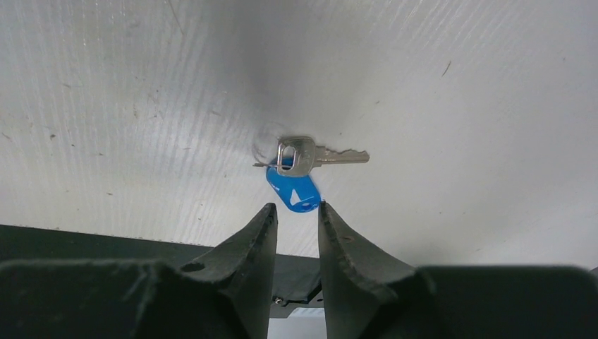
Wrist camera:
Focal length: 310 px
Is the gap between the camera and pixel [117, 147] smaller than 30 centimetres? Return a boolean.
true
